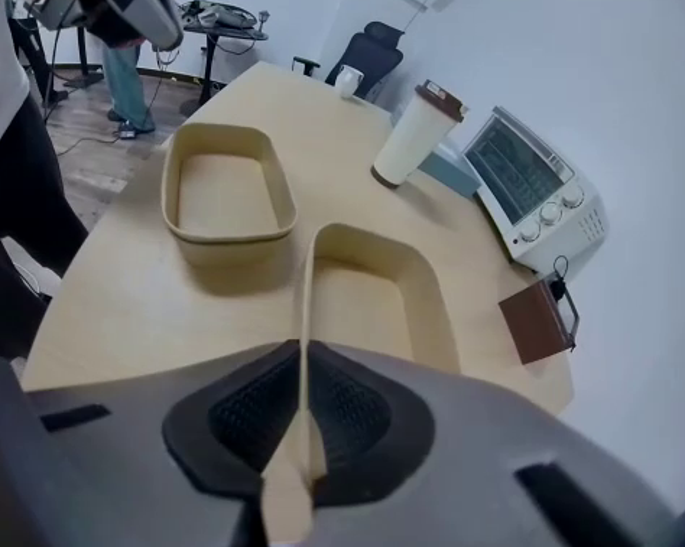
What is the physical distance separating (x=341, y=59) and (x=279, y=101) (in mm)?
1644

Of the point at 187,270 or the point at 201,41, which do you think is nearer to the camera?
the point at 187,270

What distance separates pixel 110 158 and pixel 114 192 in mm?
332

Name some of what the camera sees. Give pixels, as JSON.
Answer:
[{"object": "beige container", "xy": [364, 289]}]

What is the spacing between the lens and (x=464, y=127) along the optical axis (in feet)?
3.059

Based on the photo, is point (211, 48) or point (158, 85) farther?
point (158, 85)

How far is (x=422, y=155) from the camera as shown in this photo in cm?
32.9

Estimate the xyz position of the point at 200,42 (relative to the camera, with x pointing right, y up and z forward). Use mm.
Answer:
(-1272, 2168, 1057)

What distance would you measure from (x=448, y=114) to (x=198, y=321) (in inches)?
15.76

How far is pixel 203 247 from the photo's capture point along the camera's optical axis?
14.0cm

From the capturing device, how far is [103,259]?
124mm

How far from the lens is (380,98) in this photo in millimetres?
1778

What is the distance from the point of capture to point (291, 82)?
18.91 inches

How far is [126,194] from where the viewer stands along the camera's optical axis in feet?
0.503

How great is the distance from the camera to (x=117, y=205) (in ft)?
0.474

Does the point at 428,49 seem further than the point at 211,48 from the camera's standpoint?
Yes

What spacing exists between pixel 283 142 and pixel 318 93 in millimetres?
379

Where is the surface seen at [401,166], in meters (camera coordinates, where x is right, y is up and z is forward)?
(0.108, 0.182, 0.352)
